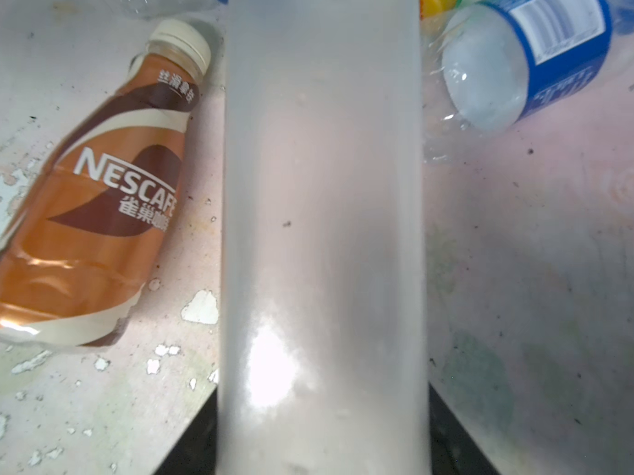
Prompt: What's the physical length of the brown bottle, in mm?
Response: Around 162mm.

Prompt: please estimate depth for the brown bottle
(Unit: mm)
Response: Around 122mm.

